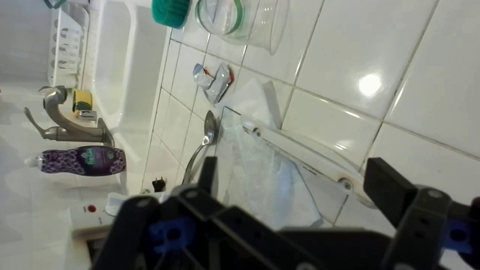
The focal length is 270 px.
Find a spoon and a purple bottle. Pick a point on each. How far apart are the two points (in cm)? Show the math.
Spoon: at (210, 121), depth ≈ 43.8 cm
Purple bottle: at (97, 160), depth ≈ 79.5 cm
Offset in the image plane ≈ 37.8 cm
Depth offset = 79.5 − 43.8 = 35.7 cm
Total distance = √(offset in the image plane² + depth offset²) = √(37.8² + 35.7²) = 52.0 cm
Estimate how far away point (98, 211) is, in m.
0.361
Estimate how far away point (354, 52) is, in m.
0.269
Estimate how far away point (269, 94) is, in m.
0.350
